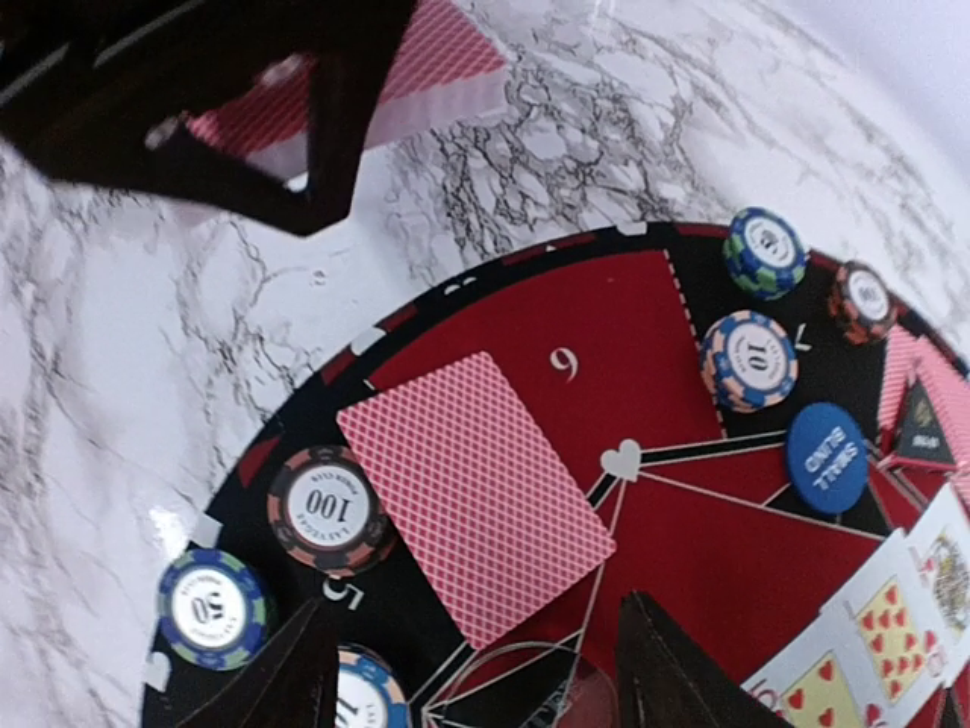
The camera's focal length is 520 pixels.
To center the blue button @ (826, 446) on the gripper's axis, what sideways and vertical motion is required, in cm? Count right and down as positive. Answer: 15.0, 2.7
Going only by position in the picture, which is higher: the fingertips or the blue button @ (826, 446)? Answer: The blue button @ (826, 446)
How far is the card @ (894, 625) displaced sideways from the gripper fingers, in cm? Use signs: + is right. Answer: 18.7
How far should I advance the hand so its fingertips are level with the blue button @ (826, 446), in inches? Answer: 3.5
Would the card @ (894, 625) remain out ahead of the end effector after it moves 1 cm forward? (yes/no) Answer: Yes
